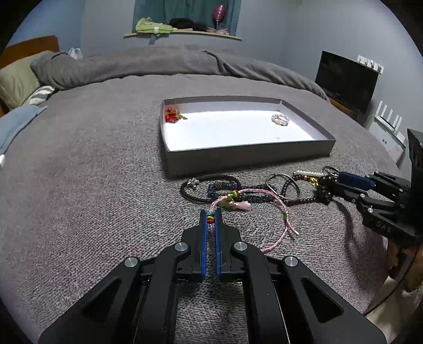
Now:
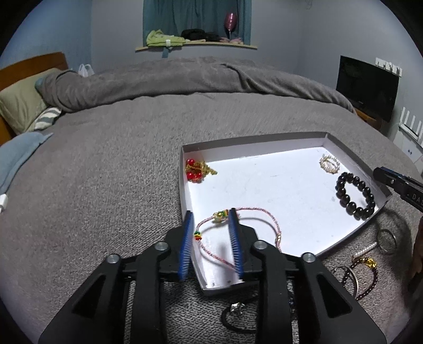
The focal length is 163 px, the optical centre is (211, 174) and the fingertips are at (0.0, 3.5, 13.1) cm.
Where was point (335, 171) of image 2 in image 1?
[284, 124]
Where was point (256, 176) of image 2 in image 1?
[218, 121]
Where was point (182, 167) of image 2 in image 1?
[162, 113]
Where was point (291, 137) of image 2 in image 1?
[250, 100]
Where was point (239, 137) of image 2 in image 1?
[209, 96]
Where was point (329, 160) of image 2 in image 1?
[280, 118]
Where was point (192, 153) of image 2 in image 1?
[171, 105]
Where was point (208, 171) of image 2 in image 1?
[181, 117]
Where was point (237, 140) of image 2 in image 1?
[206, 98]
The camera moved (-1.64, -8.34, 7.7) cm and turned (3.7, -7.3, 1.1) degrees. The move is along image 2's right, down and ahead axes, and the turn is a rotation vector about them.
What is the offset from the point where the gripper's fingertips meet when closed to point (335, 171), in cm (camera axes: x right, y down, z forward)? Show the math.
In image 1: (284, 124)
Lens distortion: too large to triangulate
Depth ~ 22.1 cm
Right of the camera ~ 21.2 cm
Down from the camera ~ -0.5 cm
Offset = (right, down, depth) - fingertips = (21.2, -0.5, 22.1) - (0.0, 3.5, 13.1) = (21.2, -4.0, 9.0) cm
Would closing now pinch that exact spot? no
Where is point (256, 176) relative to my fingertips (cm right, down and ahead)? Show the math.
In image 1: (218, 121)
Lens distortion: too large to triangulate
Depth ~ 22.2 cm
Right of the camera ~ 6.3 cm
Down from the camera ~ 0.3 cm
Offset = (right, down, depth) - fingertips = (6.3, 0.3, 22.2) - (0.0, 3.5, 13.1) = (6.3, -3.2, 9.1) cm
Would closing now pinch that exact spot? no
